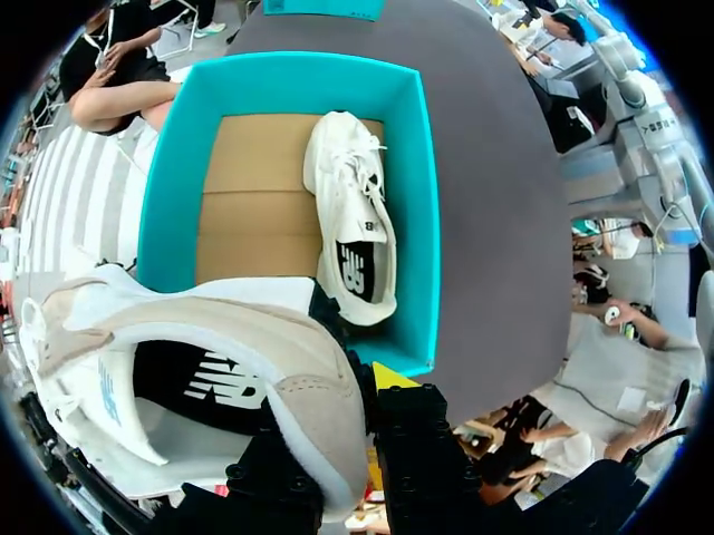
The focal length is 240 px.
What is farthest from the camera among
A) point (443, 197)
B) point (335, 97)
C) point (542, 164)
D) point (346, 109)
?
point (542, 164)

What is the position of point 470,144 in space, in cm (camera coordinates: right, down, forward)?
(24.2, -27.0, 39.9)

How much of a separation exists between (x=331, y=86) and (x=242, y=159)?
170mm

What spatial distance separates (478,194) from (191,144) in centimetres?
49.0

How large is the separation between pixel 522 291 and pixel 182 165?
2.154ft

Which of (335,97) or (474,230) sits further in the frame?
(474,230)

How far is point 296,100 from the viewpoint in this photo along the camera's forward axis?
283 millimetres

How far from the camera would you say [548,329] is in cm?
46.9

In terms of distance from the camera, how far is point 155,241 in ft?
0.593

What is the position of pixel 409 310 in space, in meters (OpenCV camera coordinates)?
(0.063, 0.043, 0.264)

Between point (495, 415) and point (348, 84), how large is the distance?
1.949 metres

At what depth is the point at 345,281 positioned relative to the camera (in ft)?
0.954

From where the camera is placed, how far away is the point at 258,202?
30.7 centimetres

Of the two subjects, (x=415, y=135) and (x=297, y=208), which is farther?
(x=297, y=208)

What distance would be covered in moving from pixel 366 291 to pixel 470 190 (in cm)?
29.2

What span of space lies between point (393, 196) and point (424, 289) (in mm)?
149

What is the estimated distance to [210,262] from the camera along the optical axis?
0.950ft

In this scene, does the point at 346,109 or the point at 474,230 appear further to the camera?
the point at 474,230

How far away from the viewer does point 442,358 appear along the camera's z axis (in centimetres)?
38.4

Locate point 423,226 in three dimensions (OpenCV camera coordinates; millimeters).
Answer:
(72, -48, 238)

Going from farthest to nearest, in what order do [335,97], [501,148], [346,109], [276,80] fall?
[501,148]
[346,109]
[335,97]
[276,80]

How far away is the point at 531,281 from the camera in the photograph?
442 millimetres

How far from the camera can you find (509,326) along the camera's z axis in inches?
16.72
